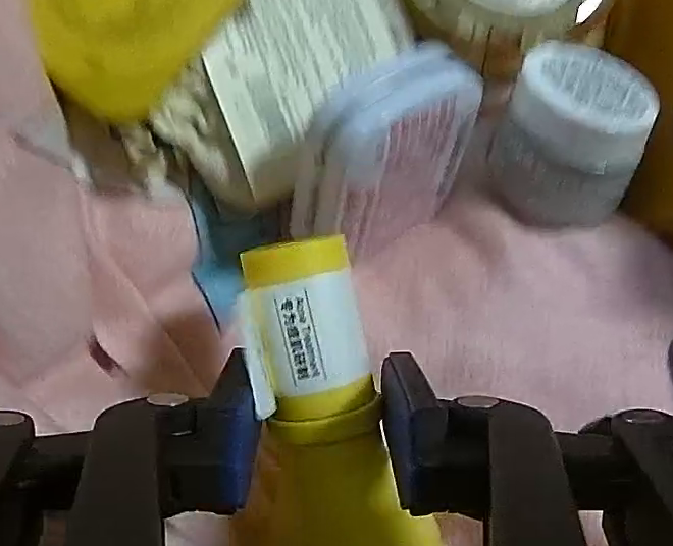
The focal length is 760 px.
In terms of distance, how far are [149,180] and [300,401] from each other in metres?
0.079

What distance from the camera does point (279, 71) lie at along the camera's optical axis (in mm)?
188

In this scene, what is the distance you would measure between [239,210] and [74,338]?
59 millimetres

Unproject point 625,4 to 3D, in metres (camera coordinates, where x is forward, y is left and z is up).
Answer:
(0.231, -0.098, 0.088)

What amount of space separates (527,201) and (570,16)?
58mm

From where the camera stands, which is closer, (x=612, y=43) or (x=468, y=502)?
(x=468, y=502)

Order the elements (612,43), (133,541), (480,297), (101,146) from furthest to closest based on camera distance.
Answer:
(612,43), (480,297), (101,146), (133,541)

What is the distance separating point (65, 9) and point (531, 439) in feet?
0.413

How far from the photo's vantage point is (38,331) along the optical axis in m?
0.138

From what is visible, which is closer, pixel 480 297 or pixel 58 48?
pixel 58 48

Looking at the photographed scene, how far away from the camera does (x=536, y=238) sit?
201mm

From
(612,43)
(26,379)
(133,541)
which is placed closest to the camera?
(133,541)

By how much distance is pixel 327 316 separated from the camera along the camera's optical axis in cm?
13.4

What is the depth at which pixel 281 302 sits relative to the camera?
134mm

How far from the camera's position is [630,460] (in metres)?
0.088

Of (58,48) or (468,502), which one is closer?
(468,502)

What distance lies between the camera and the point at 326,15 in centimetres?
19.6

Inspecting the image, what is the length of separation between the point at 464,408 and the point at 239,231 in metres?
0.109

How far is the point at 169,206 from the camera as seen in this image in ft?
0.628

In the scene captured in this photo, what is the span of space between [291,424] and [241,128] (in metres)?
0.081

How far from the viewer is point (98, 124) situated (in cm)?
16.8

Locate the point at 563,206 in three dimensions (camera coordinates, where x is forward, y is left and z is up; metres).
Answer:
(0.198, -0.061, 0.017)

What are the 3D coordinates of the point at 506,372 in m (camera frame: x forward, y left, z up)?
(0.186, -0.042, -0.025)
